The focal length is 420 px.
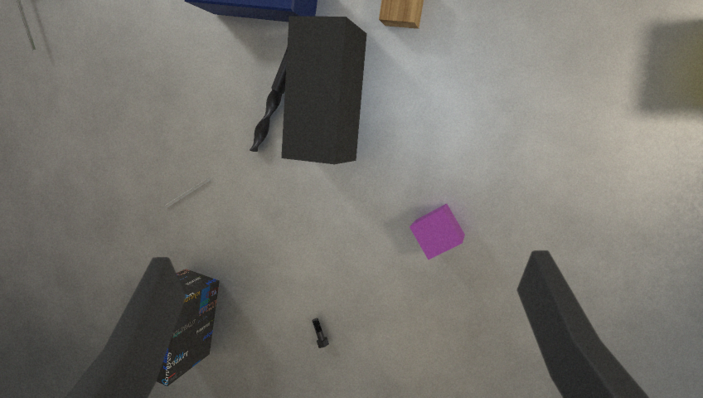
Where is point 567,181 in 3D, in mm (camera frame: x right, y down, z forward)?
(148, -12, 289)

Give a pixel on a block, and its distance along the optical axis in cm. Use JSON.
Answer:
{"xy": [322, 89], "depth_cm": 28.5}

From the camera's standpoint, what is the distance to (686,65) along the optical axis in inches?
10.21

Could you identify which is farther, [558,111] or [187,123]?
[187,123]

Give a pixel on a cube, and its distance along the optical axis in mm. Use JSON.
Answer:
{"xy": [438, 231], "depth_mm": 295}

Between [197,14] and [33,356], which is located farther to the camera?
[33,356]

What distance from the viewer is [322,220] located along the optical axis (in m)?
0.35

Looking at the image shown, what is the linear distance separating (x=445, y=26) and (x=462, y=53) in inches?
0.88

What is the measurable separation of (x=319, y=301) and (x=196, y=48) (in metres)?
0.24

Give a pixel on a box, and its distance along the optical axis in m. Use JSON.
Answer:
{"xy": [191, 327], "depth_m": 0.367}

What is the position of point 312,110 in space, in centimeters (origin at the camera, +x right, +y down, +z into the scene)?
(-2.7, -6.0, 28.9)

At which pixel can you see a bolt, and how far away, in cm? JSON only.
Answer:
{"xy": [319, 333], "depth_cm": 35.9}

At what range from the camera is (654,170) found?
0.894 ft

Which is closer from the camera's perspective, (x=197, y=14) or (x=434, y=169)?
(x=434, y=169)

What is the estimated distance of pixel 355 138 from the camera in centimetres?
32.6

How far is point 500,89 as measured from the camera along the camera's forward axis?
29.5cm

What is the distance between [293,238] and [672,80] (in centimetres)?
28.9

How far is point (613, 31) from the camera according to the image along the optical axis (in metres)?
0.27

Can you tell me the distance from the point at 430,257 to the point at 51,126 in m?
0.40

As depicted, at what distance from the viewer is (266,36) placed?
0.34 meters

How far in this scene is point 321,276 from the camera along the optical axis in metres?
0.36
